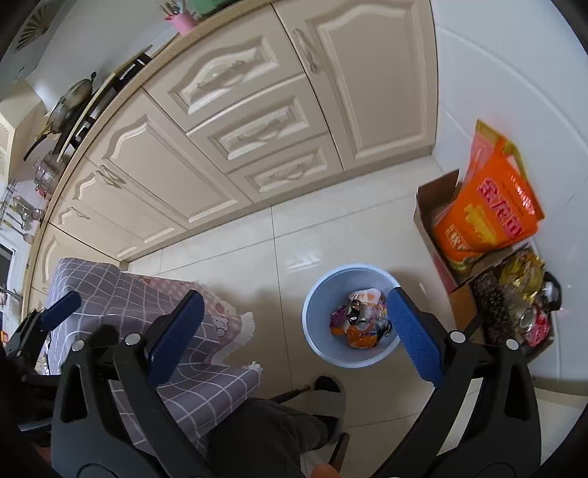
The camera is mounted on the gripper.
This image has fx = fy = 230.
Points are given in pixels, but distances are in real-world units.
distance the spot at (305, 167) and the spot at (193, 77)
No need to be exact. 21 in
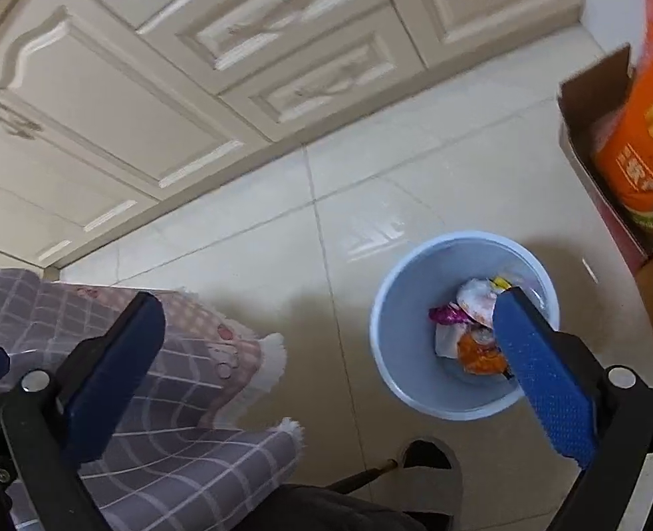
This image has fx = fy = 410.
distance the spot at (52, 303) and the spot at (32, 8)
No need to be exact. 20 in
